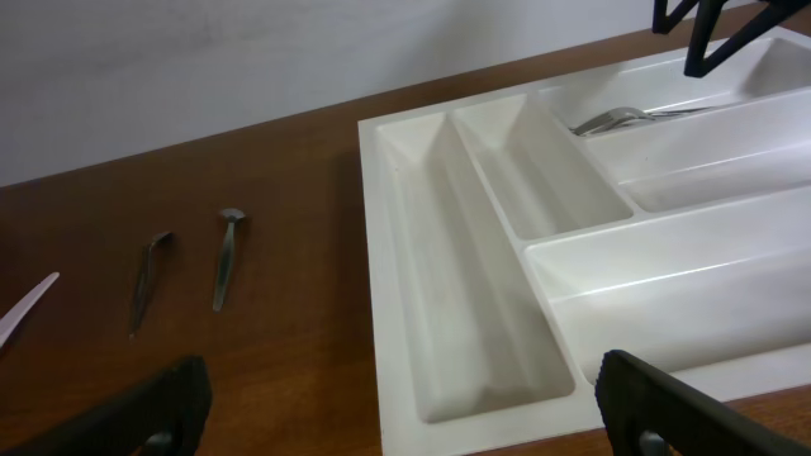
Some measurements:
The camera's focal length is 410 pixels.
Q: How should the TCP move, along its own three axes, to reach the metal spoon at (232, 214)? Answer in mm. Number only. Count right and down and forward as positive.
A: (-182, 102, 318)
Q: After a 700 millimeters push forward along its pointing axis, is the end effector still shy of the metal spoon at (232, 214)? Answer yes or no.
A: No
